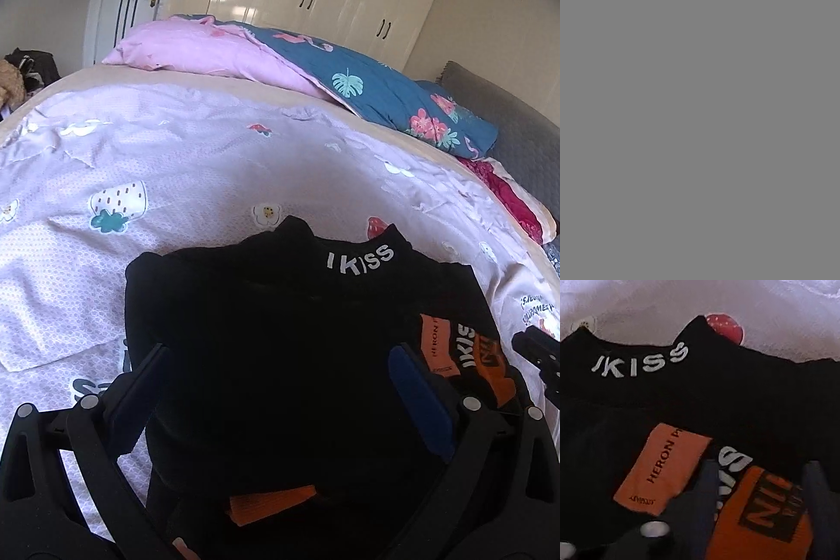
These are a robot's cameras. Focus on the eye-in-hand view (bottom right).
Q: Out of the spot at (597, 293) and the spot at (676, 324), which one is the farther away?
A: the spot at (597, 293)
Q: which is nearer, the spot at (666, 462) or the spot at (725, 371)
A: the spot at (666, 462)
Q: Work out how far the spot at (836, 365) is from the camera's viewpoint. (in inches)
A: 9.0 inches
